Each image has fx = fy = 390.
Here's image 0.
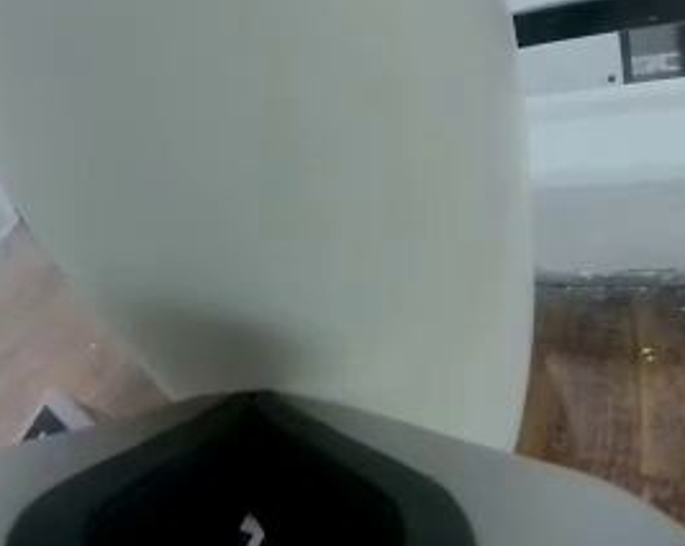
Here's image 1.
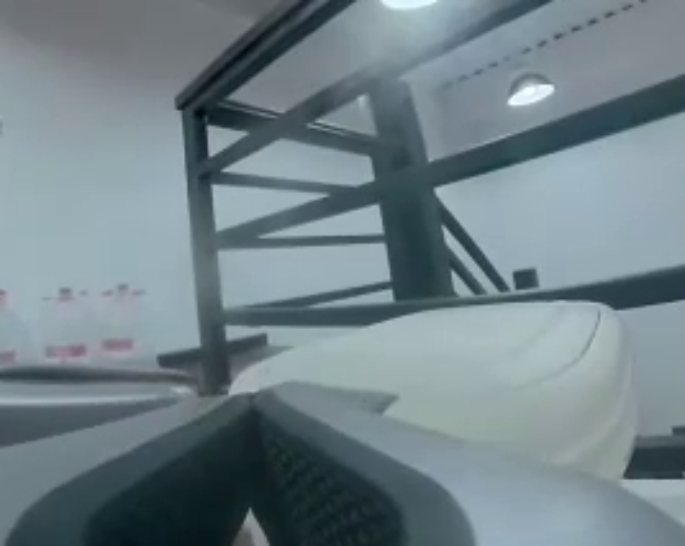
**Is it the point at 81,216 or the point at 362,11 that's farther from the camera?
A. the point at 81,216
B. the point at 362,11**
B. the point at 362,11

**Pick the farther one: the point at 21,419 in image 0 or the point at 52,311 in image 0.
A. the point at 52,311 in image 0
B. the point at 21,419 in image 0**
A. the point at 52,311 in image 0

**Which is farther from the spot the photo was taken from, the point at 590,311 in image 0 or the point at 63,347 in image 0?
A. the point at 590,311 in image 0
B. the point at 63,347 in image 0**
B. the point at 63,347 in image 0

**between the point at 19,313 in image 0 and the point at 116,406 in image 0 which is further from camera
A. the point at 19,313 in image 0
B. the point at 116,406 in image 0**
A. the point at 19,313 in image 0

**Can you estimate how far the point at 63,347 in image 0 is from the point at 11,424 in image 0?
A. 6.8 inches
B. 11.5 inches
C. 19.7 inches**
A. 6.8 inches

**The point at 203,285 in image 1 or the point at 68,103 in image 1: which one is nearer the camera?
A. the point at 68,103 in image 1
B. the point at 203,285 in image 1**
B. the point at 203,285 in image 1

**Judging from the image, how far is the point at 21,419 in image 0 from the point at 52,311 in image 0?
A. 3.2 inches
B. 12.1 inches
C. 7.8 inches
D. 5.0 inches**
B. 12.1 inches

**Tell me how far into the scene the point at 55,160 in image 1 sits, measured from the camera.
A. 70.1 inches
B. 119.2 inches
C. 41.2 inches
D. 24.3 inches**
A. 70.1 inches

